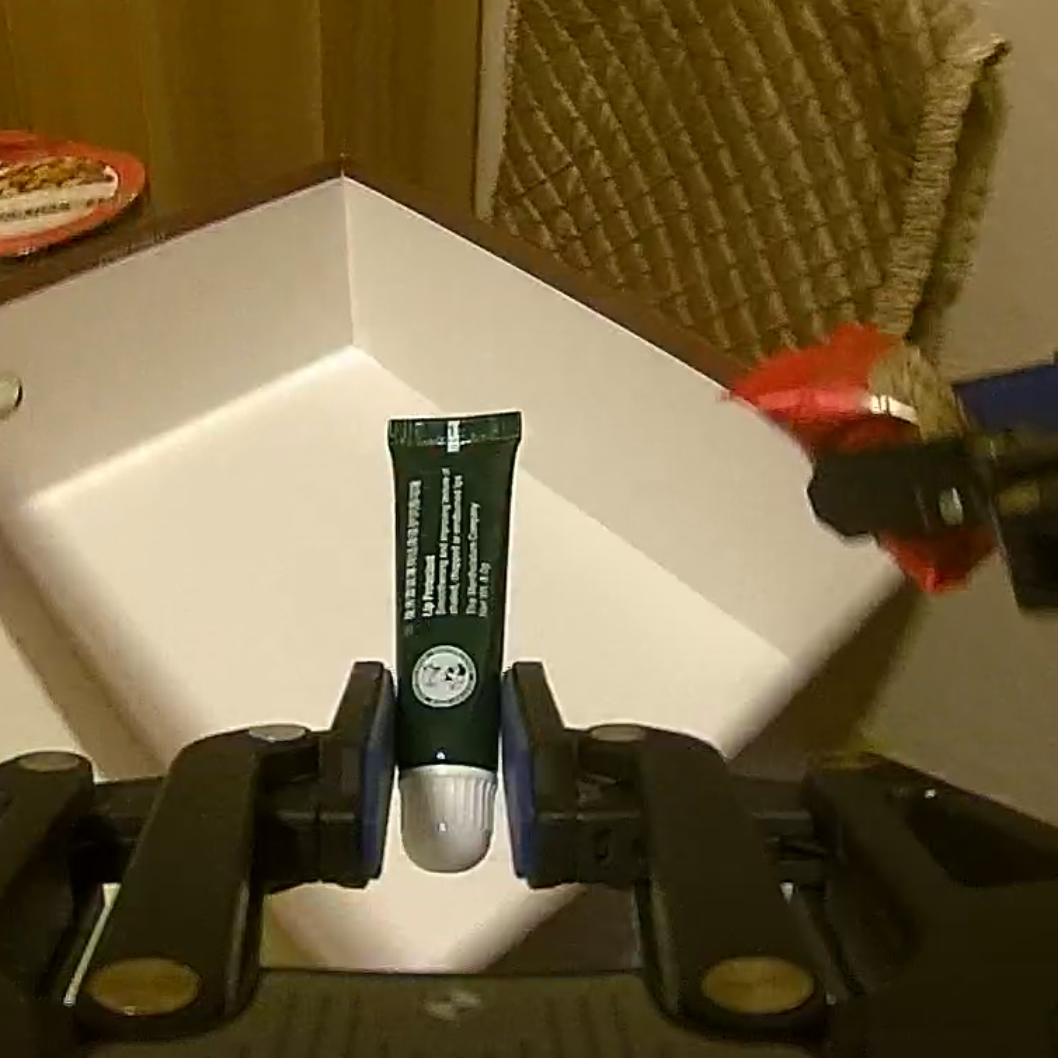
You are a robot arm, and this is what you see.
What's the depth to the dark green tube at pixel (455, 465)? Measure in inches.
around 6.1 inches
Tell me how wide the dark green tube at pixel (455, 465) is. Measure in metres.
around 0.014 metres
